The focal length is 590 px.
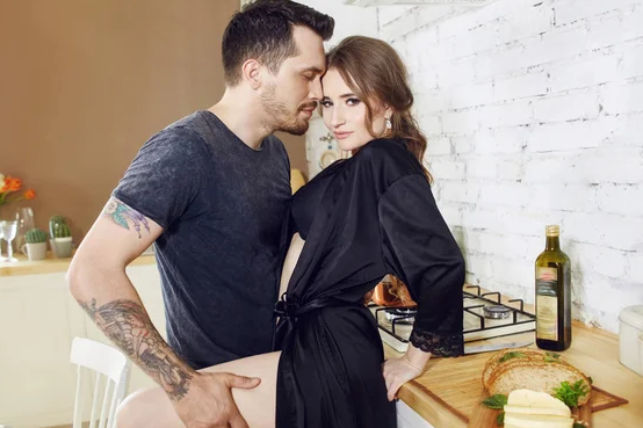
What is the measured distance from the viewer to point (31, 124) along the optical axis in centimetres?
345

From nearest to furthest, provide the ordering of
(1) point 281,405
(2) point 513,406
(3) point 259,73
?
(2) point 513,406 → (1) point 281,405 → (3) point 259,73

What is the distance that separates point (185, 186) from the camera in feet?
4.00

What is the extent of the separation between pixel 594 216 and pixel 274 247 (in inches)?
31.8

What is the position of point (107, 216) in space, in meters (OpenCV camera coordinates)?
(-0.40, 0.00, 1.11)

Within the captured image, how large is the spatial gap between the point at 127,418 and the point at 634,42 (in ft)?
4.42

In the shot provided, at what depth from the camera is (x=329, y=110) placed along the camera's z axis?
1.45 m

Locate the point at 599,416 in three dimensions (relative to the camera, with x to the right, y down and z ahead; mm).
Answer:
(481, 352, 1029)

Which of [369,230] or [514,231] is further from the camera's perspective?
[514,231]

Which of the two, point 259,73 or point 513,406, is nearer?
point 513,406

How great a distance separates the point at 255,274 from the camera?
1410 millimetres

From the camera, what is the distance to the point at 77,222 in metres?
3.56

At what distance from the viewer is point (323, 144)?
332 cm

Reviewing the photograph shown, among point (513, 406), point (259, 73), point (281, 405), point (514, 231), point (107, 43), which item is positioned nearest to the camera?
point (513, 406)

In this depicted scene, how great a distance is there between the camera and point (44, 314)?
2983 millimetres

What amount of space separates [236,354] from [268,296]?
0.53 feet

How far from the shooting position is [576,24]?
59.0 inches

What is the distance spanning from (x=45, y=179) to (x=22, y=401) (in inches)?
50.3

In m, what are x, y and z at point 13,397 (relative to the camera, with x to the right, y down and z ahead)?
(-1.56, 0.93, 2.97)

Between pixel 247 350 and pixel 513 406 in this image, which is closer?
pixel 513 406

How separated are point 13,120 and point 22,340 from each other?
51.7 inches

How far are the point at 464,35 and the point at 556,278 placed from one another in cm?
92

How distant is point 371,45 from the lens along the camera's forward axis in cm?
138
